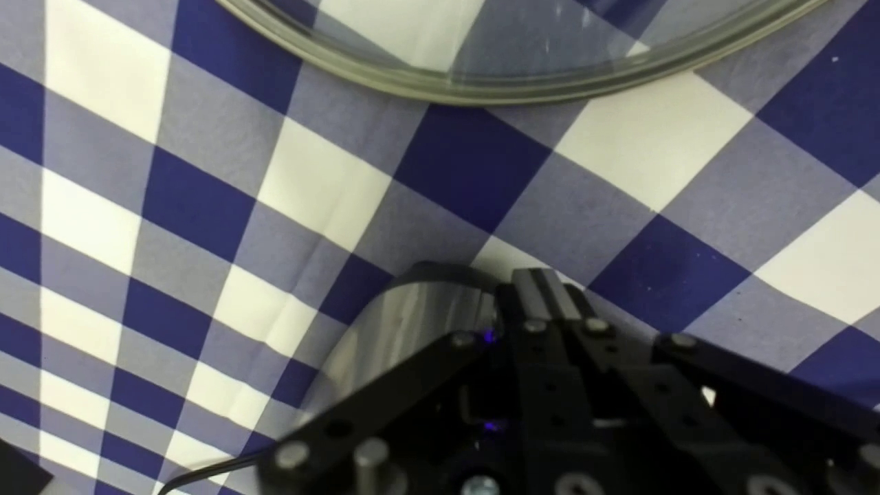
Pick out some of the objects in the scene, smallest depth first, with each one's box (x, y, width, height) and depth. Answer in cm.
clear glass lid: [218, 0, 606, 105]; 15.5 cm
blue checkered tablecloth: [0, 0, 880, 495]; 21.4 cm

